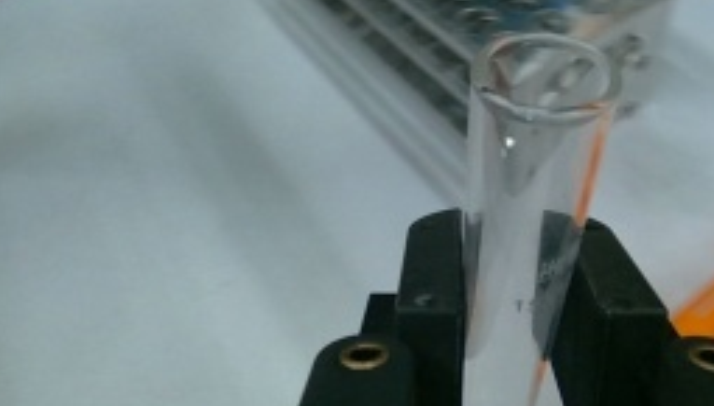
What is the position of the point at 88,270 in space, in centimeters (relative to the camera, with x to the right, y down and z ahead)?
(-13.1, 3.3, 31.9)

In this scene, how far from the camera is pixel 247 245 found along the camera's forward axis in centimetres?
30.9

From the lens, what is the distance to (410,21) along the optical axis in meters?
0.309

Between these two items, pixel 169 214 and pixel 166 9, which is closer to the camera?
pixel 169 214

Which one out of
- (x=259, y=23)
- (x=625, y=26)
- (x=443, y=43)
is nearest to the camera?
(x=625, y=26)

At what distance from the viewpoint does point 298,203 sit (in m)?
0.320

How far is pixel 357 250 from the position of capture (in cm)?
29.6

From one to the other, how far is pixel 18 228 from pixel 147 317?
0.333 ft

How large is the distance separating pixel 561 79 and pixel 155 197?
11.81 inches

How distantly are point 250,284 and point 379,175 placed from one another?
86 mm

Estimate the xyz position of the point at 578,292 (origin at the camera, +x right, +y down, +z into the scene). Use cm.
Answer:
(3.1, 1.2, 8.1)

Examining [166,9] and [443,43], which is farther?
[166,9]

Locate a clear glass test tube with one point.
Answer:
(533, 256)

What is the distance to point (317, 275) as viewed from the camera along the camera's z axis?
0.291 m

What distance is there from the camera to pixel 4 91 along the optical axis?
0.418 m

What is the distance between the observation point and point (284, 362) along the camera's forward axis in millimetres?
267

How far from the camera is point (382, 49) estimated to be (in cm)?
35.6

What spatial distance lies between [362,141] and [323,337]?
0.382ft
